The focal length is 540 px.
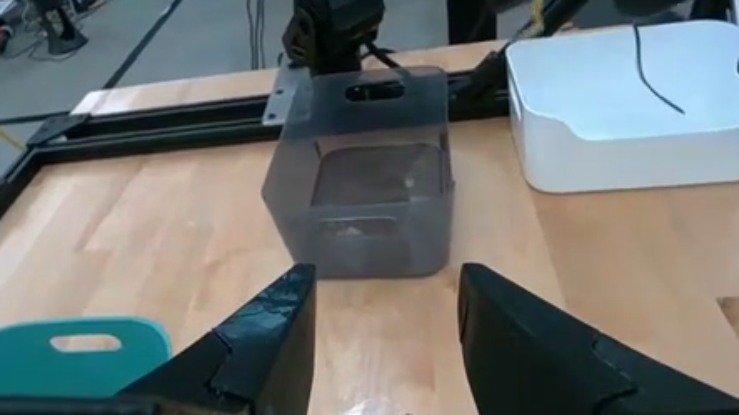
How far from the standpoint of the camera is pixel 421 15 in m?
2.896

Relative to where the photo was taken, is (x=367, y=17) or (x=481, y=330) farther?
(x=367, y=17)

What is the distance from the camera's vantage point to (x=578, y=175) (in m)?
0.454

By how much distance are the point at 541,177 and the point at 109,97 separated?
585 mm

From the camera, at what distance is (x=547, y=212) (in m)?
0.456

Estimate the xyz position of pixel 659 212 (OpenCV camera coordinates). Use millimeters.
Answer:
(228, 4, 440)

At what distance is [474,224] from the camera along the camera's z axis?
458mm

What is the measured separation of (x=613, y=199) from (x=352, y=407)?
27.4cm

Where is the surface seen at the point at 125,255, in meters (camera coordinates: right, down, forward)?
(-0.224, 0.044, 0.482)

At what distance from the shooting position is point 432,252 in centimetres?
40.5

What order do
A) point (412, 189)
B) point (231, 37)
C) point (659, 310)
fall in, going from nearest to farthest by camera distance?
1. point (659, 310)
2. point (412, 189)
3. point (231, 37)

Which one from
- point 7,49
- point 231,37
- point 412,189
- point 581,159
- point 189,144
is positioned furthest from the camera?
point 7,49

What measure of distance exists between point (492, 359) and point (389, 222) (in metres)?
0.289

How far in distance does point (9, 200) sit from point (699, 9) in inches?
28.37

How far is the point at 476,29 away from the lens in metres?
0.893

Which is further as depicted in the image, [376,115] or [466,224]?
[376,115]

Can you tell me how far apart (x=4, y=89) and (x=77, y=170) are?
3089 mm

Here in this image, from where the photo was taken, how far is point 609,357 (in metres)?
0.069

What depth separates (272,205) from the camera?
1.261 ft

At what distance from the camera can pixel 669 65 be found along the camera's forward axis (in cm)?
50.9

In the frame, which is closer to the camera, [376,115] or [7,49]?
[376,115]

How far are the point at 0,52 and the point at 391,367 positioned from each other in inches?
162.04

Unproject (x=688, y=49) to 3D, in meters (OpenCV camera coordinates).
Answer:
(0.285, -0.143, 0.500)
